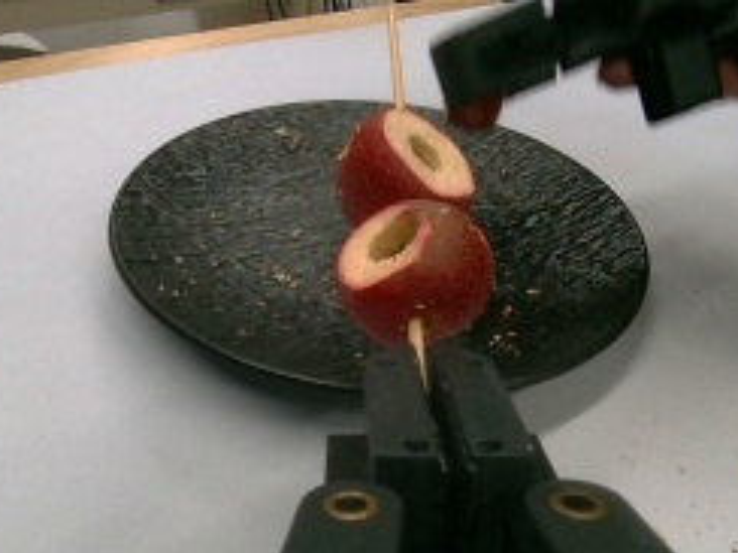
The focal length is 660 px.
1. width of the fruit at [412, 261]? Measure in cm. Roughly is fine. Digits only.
4
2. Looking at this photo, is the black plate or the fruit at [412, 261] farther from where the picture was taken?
black plate
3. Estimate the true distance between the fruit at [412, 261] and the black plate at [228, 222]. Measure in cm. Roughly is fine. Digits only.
14
